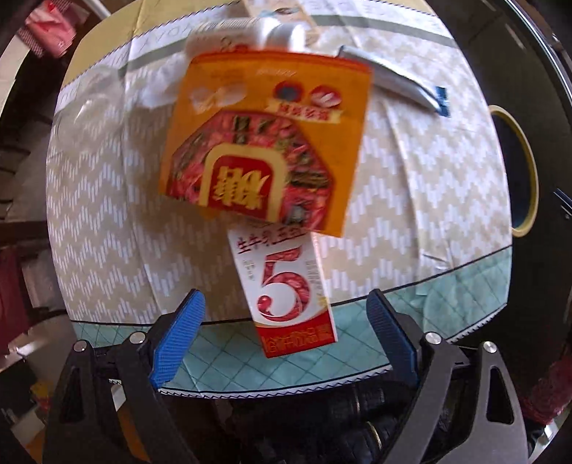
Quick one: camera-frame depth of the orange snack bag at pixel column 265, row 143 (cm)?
roughly 13.4 cm
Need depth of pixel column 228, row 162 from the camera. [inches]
roughly 5.5 in
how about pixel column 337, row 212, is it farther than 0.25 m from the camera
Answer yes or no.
no
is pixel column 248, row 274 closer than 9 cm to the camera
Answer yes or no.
no
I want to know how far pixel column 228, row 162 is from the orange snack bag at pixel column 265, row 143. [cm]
roughly 2.7 cm
